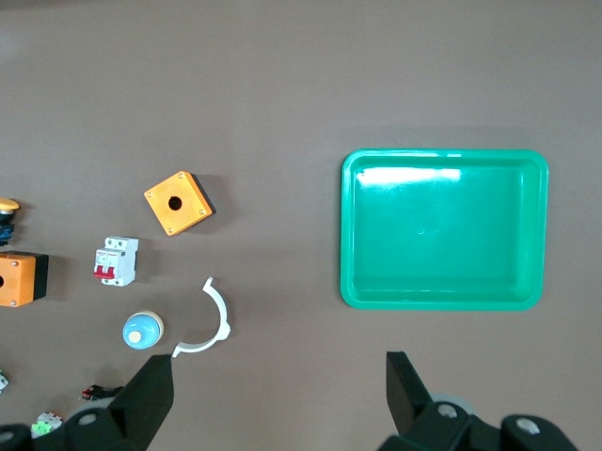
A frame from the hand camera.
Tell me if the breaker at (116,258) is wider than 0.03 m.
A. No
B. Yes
B.
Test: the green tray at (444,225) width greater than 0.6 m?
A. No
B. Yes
A.
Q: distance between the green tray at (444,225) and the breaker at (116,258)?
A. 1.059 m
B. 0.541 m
B.
